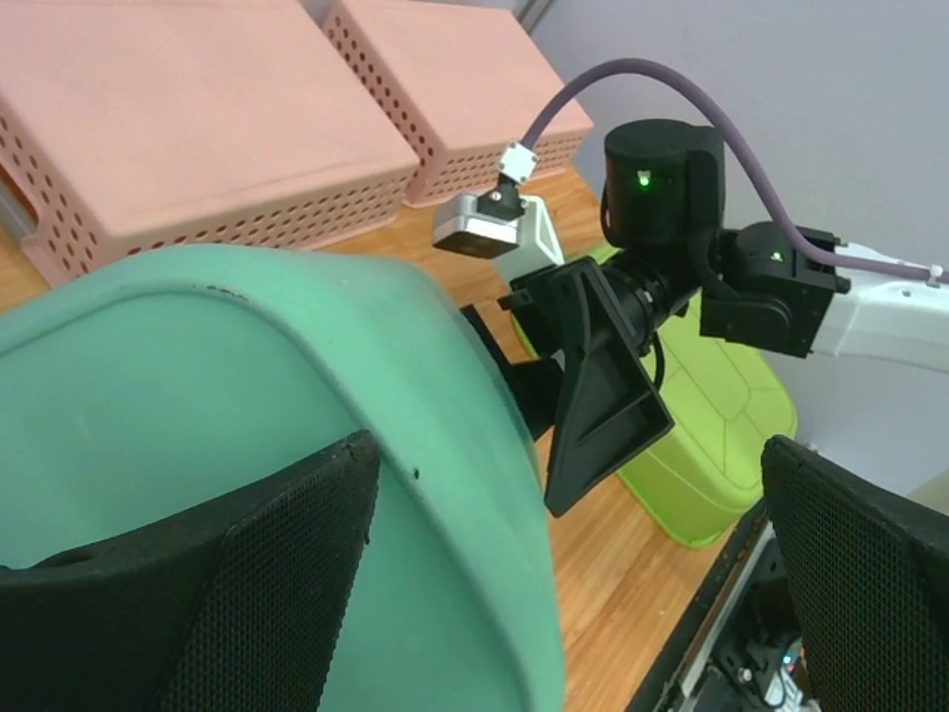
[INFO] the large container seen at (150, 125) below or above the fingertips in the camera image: Above
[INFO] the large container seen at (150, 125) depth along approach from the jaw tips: 30.6 centimeters
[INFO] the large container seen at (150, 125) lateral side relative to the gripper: Left
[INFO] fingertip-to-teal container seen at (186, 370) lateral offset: Left 8.4 centimeters
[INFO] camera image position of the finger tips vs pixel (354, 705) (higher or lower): Higher
